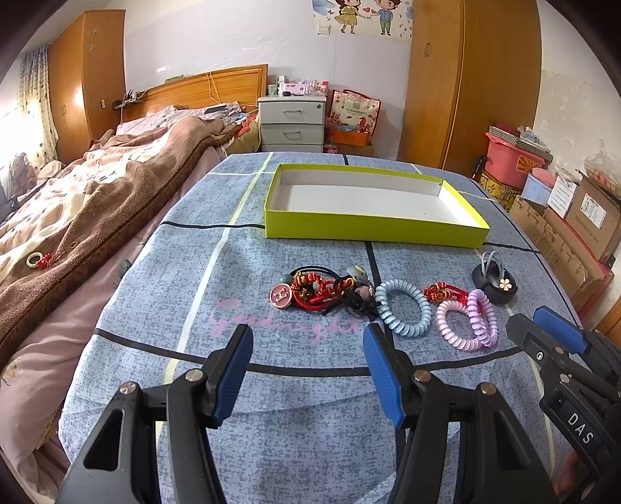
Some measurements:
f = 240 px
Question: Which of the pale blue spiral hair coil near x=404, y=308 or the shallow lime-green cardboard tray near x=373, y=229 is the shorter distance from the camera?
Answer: The pale blue spiral hair coil.

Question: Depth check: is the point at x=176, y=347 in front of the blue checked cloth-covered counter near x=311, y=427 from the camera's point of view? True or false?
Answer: False.

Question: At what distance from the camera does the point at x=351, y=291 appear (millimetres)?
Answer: 183 millimetres.

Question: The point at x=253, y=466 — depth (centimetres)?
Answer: 9.9 centimetres.

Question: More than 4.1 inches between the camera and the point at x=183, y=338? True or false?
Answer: True.

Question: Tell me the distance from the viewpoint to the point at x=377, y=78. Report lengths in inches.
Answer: 51.4 inches.

